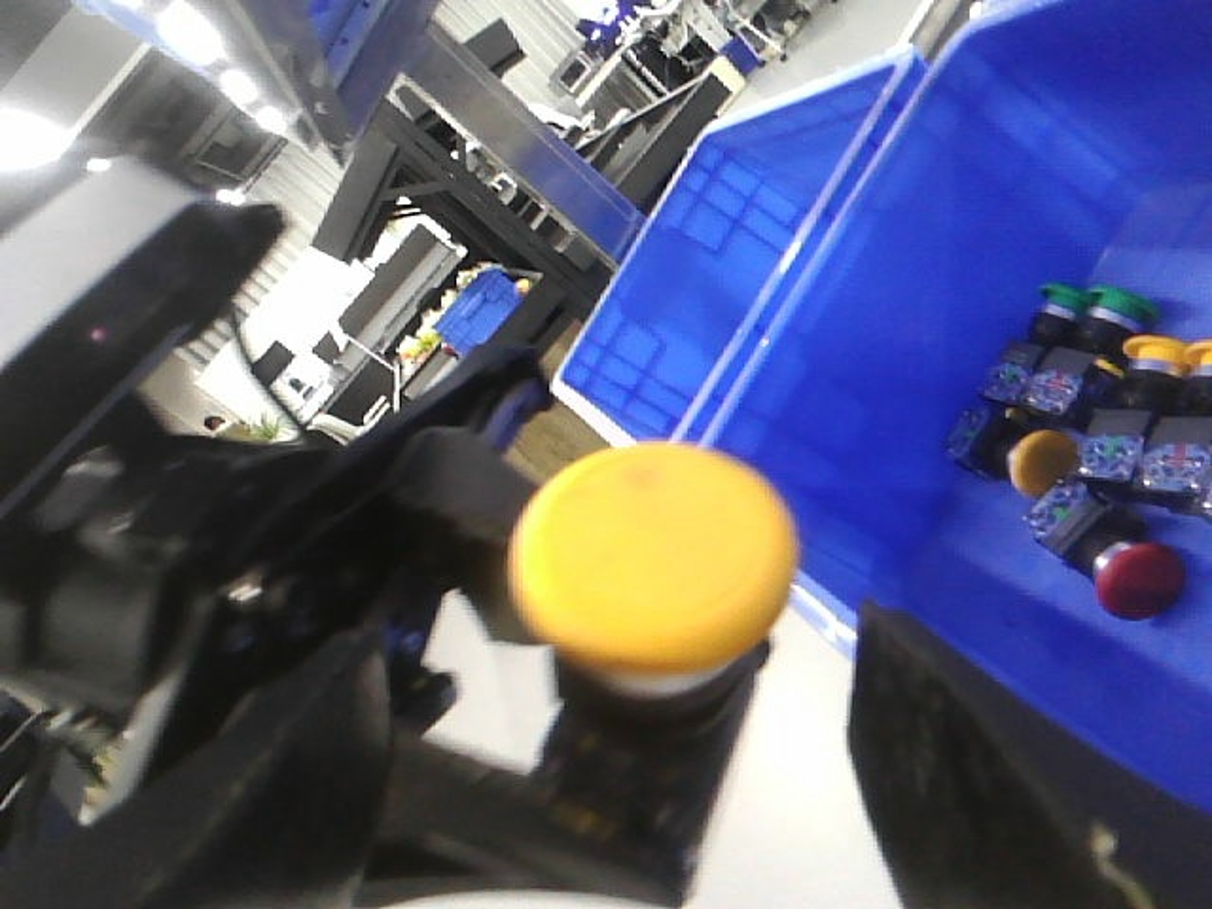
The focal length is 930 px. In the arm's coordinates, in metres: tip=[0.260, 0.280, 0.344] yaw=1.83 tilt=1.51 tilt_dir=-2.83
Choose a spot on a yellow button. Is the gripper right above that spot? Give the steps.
Yellow button: at (654, 553)
Going straight down, the gripper lands at: (624, 688)
Gap right in the image ≈ 0.012 m
Gap up in the image ≈ 0.012 m
Image right, in the arm's axes = (cos(yaw), sin(yaw)) = (cos(1.83), sin(1.83)) = (-0.256, 0.967)
Image up, in the arm's axes = (-sin(yaw), cos(yaw)) = (-0.967, -0.256)
Move = gap right * image right + gap up * image up = 0.012 * (-0.256, 0.967) + 0.012 * (-0.967, -0.256) = (-0.015, 0.009) m
New position = tip + move = (0.260, 0.280) + (-0.015, 0.009) = (0.245, 0.289) m
Length of the move = sqrt((-0.015)^2 + 0.009^2) = 0.017 m
Lined up (within 0.02 m)? 0.017 < 0.02, so yes
